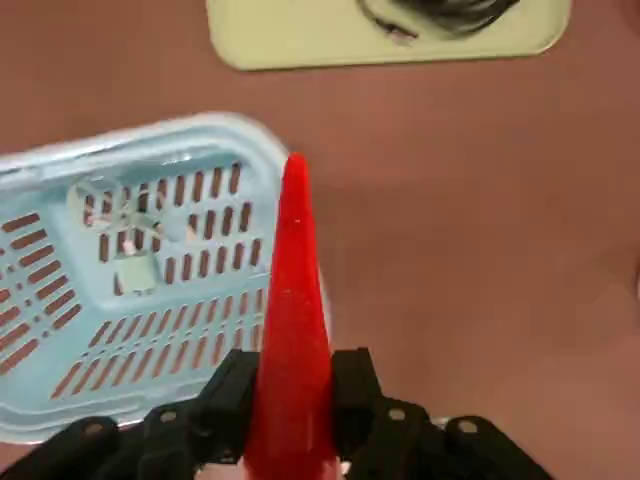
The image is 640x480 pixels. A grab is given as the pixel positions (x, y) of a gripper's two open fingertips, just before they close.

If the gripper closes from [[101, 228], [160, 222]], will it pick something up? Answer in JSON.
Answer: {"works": false, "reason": "misses"}

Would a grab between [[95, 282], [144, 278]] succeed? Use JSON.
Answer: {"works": false, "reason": "finger_hits_object"}

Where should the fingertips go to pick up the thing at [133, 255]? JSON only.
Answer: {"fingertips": [[111, 266], [168, 262]]}

